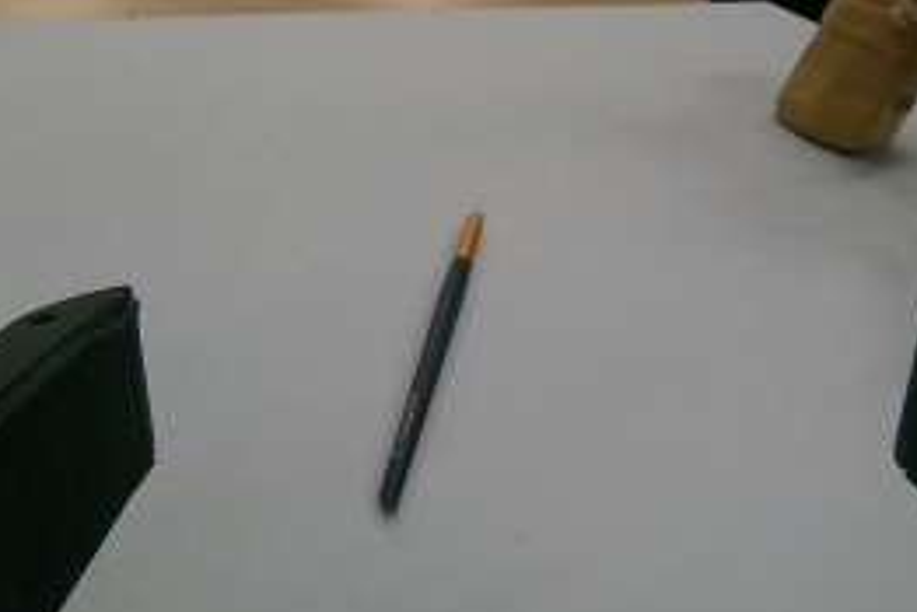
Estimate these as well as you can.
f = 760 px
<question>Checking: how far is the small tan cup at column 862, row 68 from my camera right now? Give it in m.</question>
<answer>0.417m.</answer>
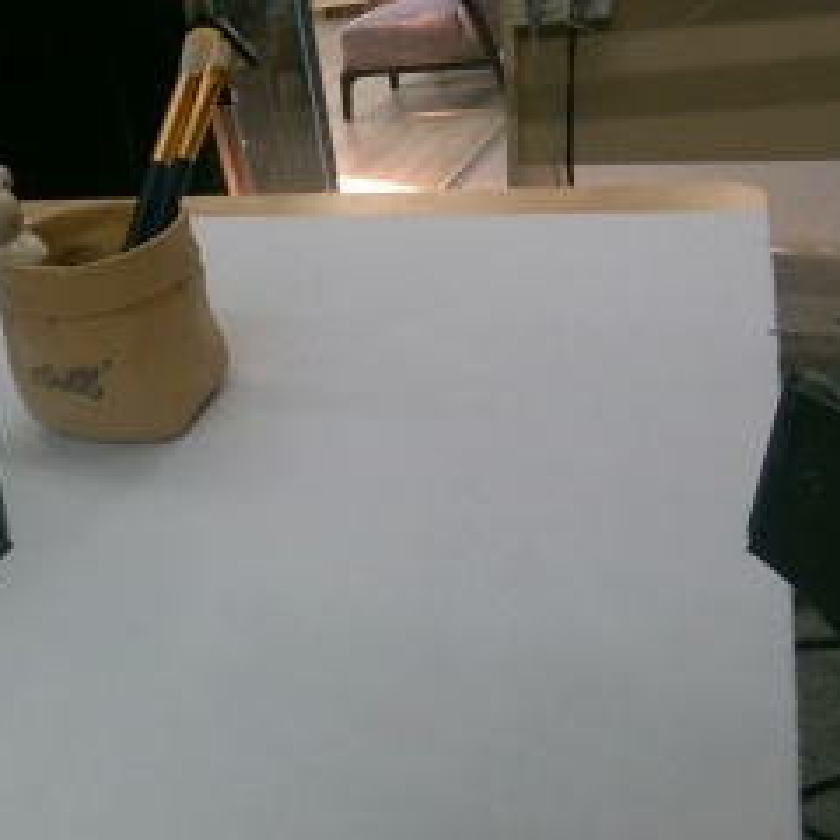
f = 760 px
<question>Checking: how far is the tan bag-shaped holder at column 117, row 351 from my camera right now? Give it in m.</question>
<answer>0.272m.</answer>
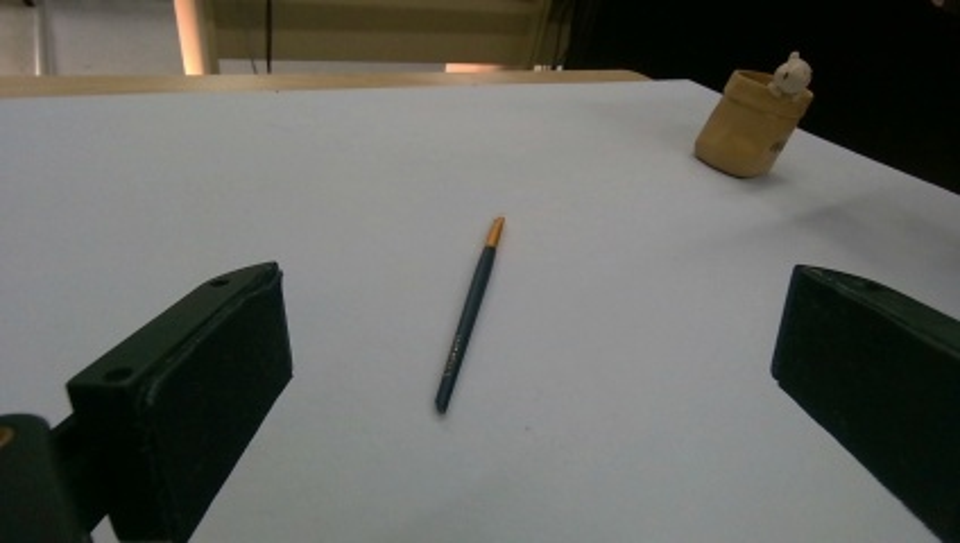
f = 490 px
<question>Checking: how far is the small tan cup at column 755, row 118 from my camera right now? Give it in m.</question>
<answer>0.413m.</answer>
